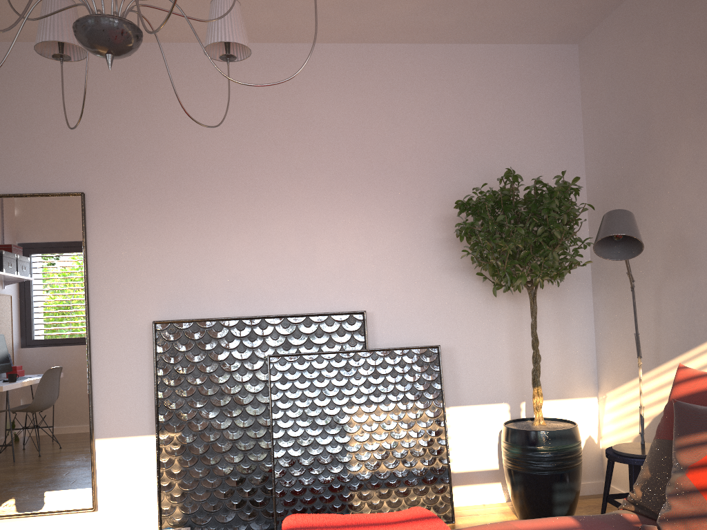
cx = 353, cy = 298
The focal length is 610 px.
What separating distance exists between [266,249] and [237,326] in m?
0.50

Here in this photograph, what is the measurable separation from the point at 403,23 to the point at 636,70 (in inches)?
52.4

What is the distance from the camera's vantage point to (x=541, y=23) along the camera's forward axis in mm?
3665

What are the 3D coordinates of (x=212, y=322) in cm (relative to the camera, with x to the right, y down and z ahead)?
(-83, 14, 358)

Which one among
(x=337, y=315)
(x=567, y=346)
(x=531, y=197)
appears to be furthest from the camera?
(x=567, y=346)

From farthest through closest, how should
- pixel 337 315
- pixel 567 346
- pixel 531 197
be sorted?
pixel 567 346 > pixel 337 315 > pixel 531 197

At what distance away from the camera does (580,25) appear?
3726 mm

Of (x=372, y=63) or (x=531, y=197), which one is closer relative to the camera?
(x=531, y=197)

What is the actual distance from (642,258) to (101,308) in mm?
3103

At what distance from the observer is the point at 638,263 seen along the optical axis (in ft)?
11.3

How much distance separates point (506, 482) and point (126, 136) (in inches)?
119

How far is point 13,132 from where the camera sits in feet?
11.7

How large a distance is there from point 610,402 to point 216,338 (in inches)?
96.1

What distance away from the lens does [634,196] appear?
3441mm

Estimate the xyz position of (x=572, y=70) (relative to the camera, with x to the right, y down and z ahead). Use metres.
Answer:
(1.43, -1.48, 3.98)

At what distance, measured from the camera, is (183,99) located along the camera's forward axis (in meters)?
3.68

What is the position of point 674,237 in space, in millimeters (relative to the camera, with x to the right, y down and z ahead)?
(1632, -313, 3111)

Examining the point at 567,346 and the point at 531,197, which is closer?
the point at 531,197

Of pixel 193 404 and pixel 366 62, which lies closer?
pixel 193 404

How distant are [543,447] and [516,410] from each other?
578mm

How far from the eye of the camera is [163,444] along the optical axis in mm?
3490

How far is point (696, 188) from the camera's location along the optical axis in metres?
2.93

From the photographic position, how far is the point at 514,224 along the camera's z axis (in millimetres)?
3501
